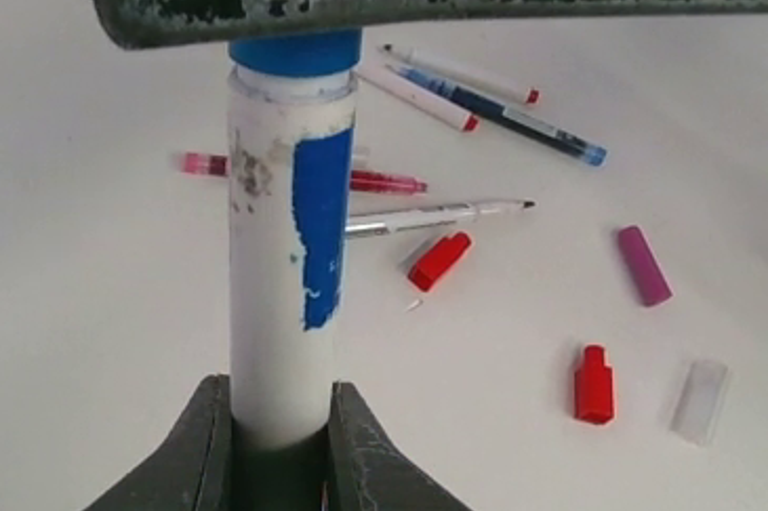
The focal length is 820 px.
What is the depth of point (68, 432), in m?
0.317
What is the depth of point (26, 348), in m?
0.330
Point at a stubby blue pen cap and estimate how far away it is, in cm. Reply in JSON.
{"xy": [304, 55], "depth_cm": 9.7}
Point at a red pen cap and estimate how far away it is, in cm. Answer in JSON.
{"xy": [447, 249], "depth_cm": 37.7}
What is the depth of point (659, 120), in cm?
45.1
